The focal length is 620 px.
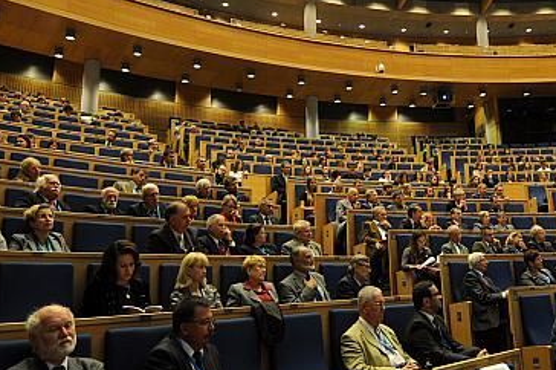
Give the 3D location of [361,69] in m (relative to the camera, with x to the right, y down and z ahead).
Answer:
(1.92, -2.66, 13.99)

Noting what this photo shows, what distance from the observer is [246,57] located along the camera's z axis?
1296 centimetres

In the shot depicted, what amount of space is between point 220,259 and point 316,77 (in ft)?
34.9

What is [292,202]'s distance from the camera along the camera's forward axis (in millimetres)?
8453

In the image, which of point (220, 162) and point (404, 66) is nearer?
point (220, 162)

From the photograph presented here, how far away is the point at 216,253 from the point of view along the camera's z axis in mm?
4185

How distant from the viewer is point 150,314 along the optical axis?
2.78 meters

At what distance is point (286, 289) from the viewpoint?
143 inches

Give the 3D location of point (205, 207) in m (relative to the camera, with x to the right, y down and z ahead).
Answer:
(-0.62, 0.18, 5.83)

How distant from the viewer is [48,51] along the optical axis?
41.8ft

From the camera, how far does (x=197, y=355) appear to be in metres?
2.47

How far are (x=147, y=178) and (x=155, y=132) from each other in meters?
7.99

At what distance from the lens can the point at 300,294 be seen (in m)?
3.65

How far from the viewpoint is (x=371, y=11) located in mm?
15668

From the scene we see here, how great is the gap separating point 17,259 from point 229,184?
12.0 feet

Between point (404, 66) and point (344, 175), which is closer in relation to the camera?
point (344, 175)

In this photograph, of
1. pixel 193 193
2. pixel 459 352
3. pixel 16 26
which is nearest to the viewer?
pixel 459 352

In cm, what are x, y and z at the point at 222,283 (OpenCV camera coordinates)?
(-30, 57, 384)

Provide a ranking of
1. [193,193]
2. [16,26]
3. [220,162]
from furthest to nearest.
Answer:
[16,26] → [220,162] → [193,193]

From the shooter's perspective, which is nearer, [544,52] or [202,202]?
[202,202]

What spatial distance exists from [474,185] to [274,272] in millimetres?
7165

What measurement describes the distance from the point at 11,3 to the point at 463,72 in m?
9.48

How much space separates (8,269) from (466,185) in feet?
28.6
